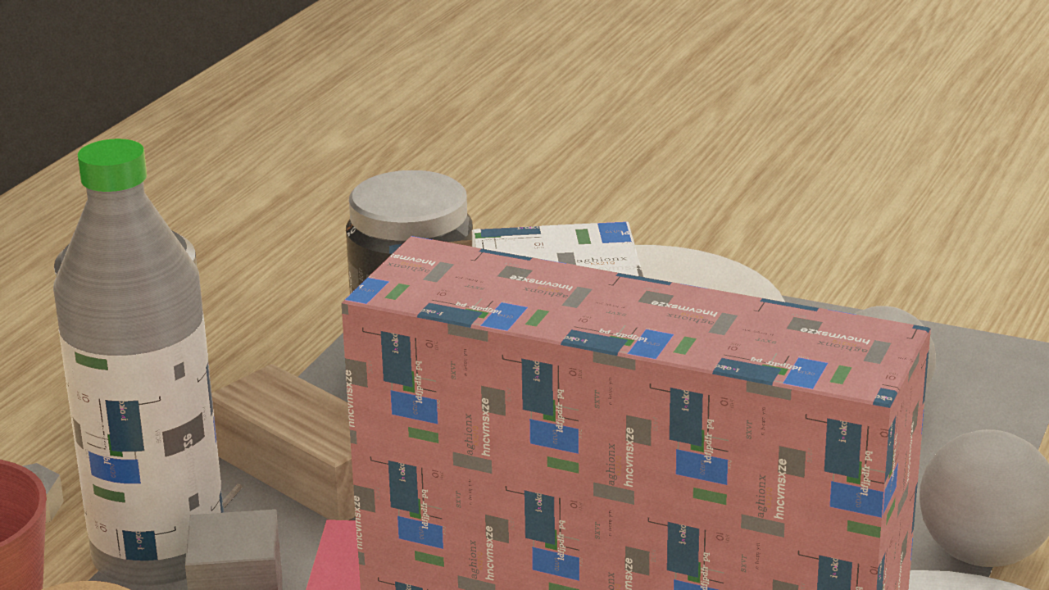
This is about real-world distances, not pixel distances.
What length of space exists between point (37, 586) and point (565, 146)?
0.637 m

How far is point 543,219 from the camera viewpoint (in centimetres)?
137.1

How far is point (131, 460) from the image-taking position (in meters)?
0.979

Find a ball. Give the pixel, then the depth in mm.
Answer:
[987, 498], 977 mm

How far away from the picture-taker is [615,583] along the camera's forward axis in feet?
2.272

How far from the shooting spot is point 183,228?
136.8cm

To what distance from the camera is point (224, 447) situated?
1.106 meters

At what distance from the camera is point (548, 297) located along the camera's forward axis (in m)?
0.685

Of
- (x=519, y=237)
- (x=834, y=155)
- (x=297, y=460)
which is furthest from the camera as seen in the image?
(x=834, y=155)

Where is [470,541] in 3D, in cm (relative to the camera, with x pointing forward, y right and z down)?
(71.0, -1.9, 8.5)

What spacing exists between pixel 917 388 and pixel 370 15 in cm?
112.1

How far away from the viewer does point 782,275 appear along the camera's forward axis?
129.3 cm

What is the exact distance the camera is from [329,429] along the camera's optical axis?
3.502 ft

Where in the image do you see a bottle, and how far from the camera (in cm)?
(135, 374), 95.8 cm

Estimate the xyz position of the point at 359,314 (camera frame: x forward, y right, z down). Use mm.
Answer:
(685, -55, 6)

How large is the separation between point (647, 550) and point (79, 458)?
40.7cm

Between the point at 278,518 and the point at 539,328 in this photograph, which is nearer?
the point at 539,328

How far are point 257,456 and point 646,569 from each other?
0.440 metres

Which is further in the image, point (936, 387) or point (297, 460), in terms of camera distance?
point (936, 387)
